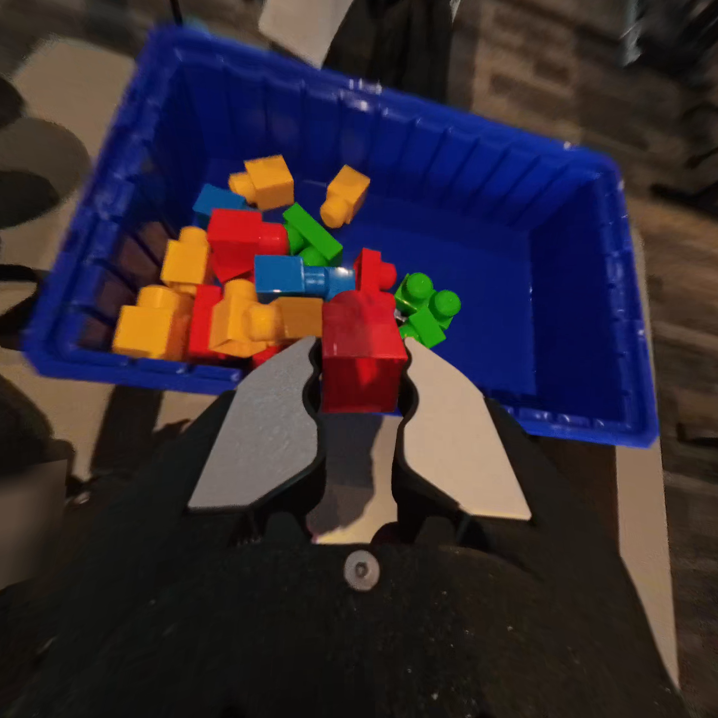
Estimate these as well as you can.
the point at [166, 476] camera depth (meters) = 0.068
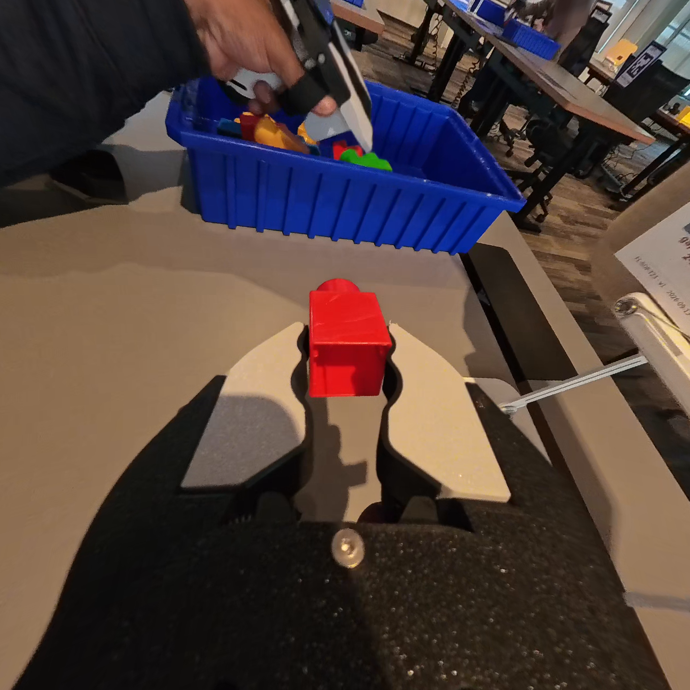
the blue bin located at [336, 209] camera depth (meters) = 0.349
